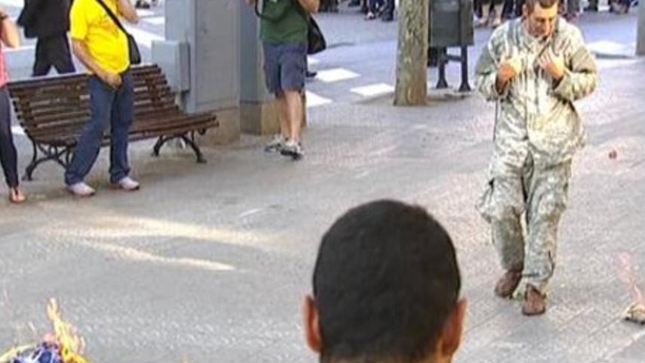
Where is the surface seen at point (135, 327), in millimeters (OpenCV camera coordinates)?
(-920, 719, 8240)

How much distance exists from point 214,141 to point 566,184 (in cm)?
626

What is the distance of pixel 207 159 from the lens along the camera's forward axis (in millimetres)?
13465

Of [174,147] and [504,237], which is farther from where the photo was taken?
[174,147]

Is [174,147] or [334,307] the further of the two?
[174,147]

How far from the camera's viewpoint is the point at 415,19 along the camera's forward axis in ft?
52.9

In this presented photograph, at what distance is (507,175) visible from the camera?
27.1ft

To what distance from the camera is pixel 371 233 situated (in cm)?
243

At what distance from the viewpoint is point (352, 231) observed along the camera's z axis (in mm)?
2438

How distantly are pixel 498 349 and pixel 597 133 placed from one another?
6790 millimetres

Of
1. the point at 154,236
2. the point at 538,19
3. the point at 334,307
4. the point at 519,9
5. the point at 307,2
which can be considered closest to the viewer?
the point at 334,307

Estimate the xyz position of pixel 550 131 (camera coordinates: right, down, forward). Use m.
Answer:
(1.11, -0.24, 8.17)

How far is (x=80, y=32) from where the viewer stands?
11.7 m

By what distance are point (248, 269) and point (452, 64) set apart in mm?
10456

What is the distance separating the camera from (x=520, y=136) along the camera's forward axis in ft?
26.9

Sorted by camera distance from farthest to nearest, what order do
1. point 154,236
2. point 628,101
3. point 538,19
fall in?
point 628,101, point 154,236, point 538,19

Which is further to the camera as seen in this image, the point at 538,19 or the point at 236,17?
the point at 236,17

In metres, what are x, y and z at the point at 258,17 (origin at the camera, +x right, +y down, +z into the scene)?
(-0.53, -1.35, 13.88)

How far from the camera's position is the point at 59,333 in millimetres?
7864

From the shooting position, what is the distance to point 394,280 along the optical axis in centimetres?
237

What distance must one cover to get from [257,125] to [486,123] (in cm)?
209

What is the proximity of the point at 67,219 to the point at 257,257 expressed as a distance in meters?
1.77

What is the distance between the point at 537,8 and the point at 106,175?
548 centimetres
